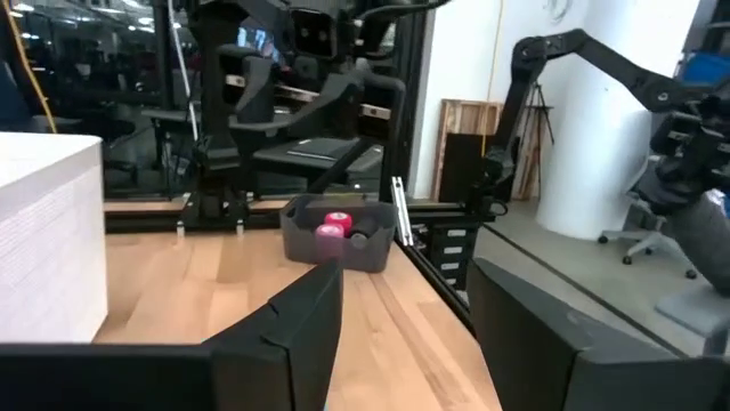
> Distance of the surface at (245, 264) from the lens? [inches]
about 26.7 inches
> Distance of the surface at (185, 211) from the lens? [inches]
about 32.7 inches
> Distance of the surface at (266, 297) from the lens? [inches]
about 22.9 inches
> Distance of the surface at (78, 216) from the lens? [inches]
about 15.1 inches
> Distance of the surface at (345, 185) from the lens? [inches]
about 37.6 inches
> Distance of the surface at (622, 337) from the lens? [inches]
about 2.4 inches
